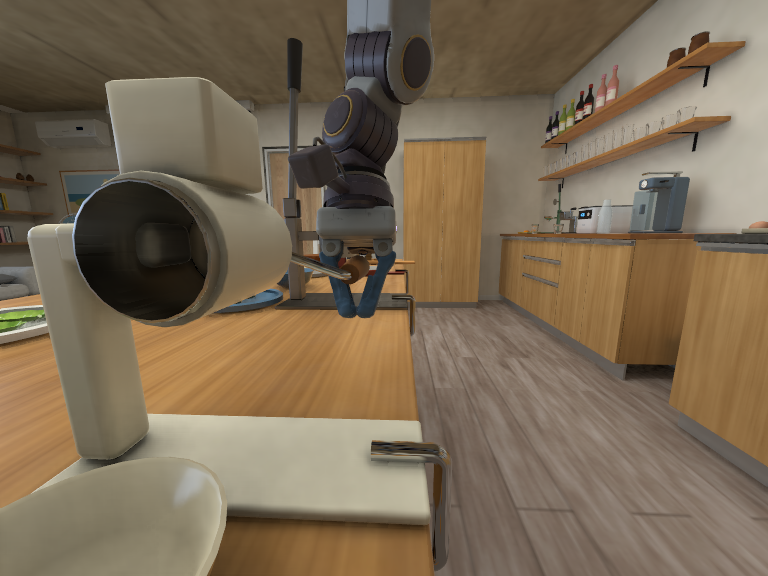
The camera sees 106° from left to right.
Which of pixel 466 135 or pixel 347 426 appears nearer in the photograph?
pixel 347 426

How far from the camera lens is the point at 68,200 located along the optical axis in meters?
4.06

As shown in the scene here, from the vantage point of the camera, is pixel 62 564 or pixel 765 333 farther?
pixel 765 333

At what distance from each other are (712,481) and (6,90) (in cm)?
665.1

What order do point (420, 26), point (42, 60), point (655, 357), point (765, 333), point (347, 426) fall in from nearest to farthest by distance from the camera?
point (347, 426), point (420, 26), point (765, 333), point (655, 357), point (42, 60)

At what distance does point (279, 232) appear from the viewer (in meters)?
0.19

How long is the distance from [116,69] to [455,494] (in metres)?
4.55

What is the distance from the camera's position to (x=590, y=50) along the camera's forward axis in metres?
2.68

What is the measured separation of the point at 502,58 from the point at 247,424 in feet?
12.03

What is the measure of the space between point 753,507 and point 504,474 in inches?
31.04

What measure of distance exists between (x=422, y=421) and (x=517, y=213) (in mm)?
3257

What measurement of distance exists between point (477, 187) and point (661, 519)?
300.1cm

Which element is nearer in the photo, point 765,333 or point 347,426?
point 347,426

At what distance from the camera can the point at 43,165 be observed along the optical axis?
401.0 centimetres

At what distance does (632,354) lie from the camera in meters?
1.77

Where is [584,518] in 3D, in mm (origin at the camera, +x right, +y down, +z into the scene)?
(650, 747, 939)

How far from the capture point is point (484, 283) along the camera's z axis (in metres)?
3.97

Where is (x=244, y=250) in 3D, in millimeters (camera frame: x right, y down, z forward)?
(-70, -19, 145)

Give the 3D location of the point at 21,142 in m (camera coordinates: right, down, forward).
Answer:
(-4.965, -1.993, 3.969)

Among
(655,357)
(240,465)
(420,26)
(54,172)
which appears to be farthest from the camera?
(54,172)

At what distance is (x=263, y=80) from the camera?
3141mm

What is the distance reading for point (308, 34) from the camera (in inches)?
95.51

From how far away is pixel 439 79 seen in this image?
10.351 ft
